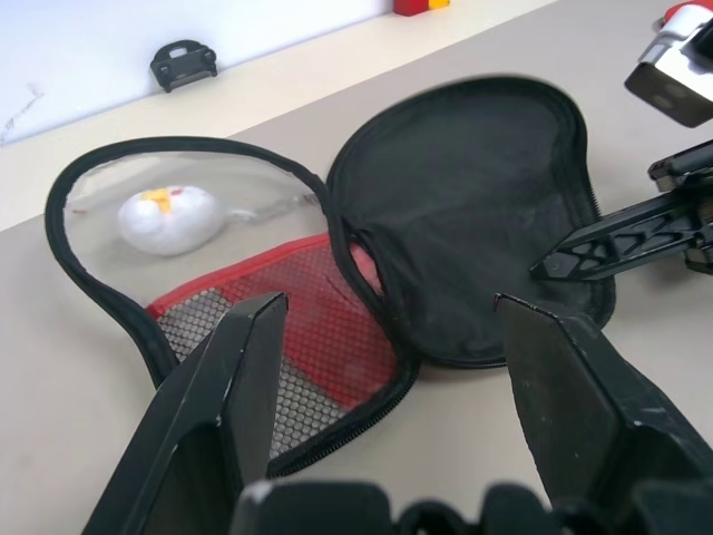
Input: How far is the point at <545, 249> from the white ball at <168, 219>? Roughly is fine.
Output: 9 in.
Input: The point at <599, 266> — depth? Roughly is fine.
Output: 9 in.
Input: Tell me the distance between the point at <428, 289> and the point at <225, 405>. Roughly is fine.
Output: 7 in.
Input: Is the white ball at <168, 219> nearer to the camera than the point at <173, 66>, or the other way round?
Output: The white ball at <168, 219>.
